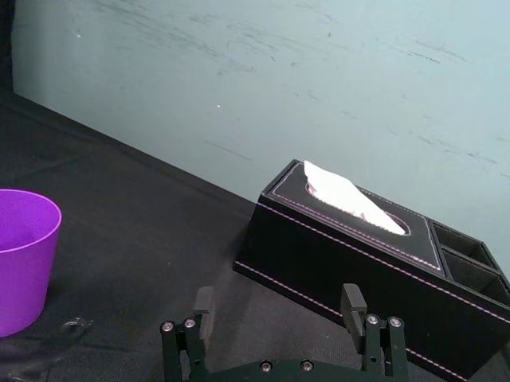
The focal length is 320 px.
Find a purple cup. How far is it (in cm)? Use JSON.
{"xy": [24, 263], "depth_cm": 17.2}
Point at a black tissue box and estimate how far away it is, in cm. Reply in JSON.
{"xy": [358, 263], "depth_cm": 27.3}
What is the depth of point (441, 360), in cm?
28.1
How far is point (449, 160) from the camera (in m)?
0.588
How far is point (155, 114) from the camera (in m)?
0.759
